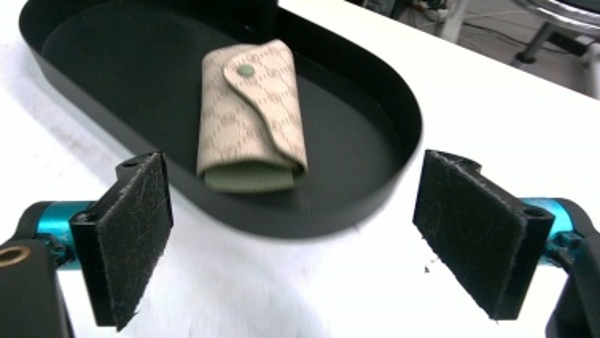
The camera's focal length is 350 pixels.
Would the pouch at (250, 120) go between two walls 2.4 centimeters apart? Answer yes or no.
no
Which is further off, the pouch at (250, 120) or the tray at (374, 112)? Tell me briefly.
The tray, it's more distant.
